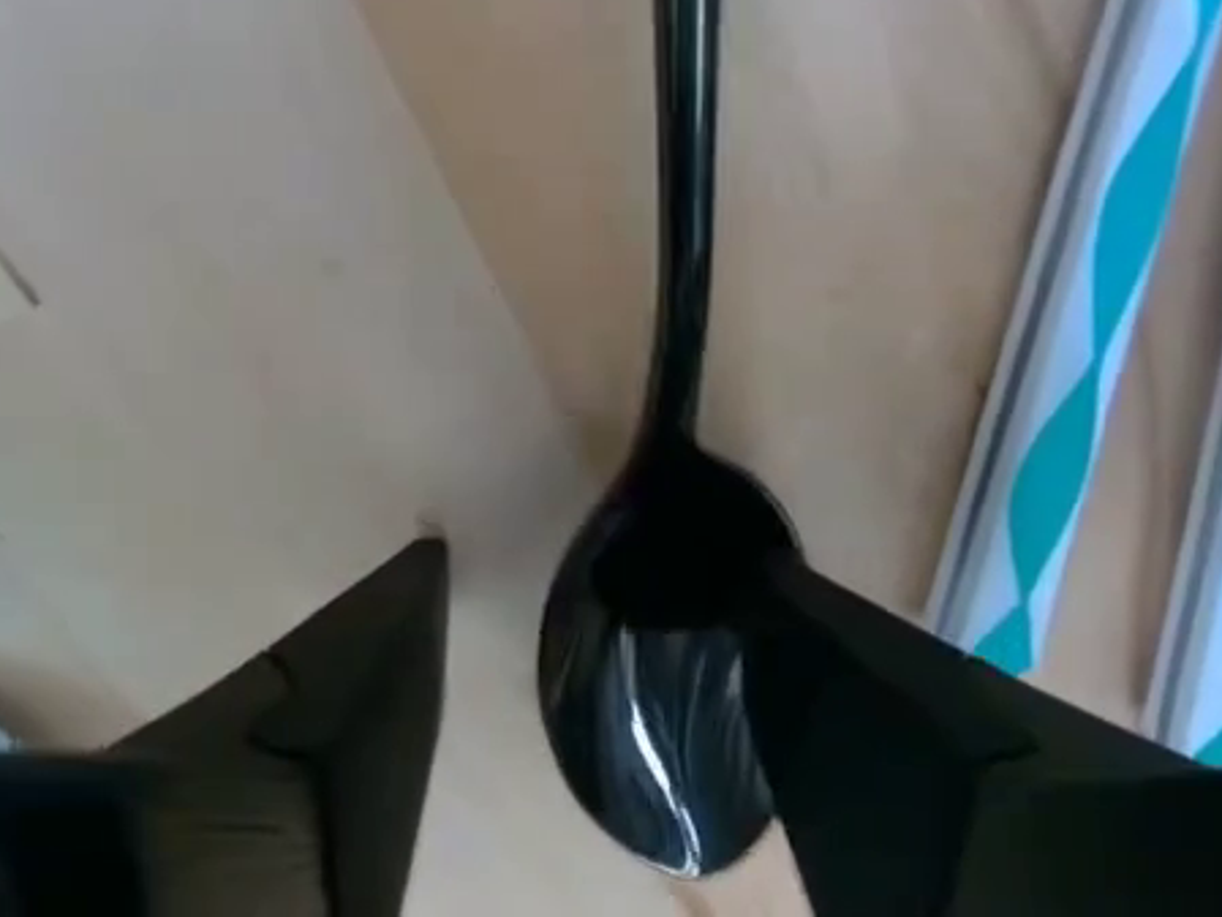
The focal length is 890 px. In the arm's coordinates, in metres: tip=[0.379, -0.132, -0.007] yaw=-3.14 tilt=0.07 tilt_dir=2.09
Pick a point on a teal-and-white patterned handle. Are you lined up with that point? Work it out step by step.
Teal-and-white patterned handle: pixel (1109, 199)
Where the gripper would land: (595, 580)
Error right in the image ~ 0.046 m
Error up in the image ~ 0.048 m
Image right, in the arm's axes = (cos(yaw), sin(yaw)) = (cos(-3.14), sin(-3.14)) = (-1.000, -0.002)
Image up, in the arm's axes = (-sin(yaw), cos(yaw)) = (0.002, -1.000)
Move = error right * image right + error up * image up = 0.046 * (-1.000, -0.002) + 0.048 * (0.002, -1.000) = (-0.046, -0.048) m
Goal = tip + move = (0.379, -0.132) + (-0.046, -0.048) = (0.333, -0.180) m
Distance to move = sqrt((-0.046)**2 + (-0.048)**2) = 0.066 m
Lined up (within 0.02 m)? 0.066 >= 0.02, so no
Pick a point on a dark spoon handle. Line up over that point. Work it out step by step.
Dark spoon handle: pixel (679, 300)
Where the gripper would land: (595, 580)
Error right in the image ~ 0.006 m
Error up in the image ~ 0.038 m
Image right, in the arm's axes = (cos(yaw), sin(yaw)) = (cos(-3.14), sin(-3.14)) = (-1.000, -0.002)
Image up, in the arm's axes = (-sin(yaw), cos(yaw)) = (0.002, -1.000)
Move = error right * image right + error up * image up = 0.006 * (-1.000, -0.002) + 0.038 * (0.002, -1.000) = (-0.006, -0.038) m
Goal = tip + move = (0.379, -0.132) + (-0.006, -0.038) = (0.373, -0.170) m
Distance to move = sqrt((-0.006)**2 + (-0.038)**2) = 0.038 m
Lined up before moving (within 0.02 m)? 0.038 >= 0.02, so no
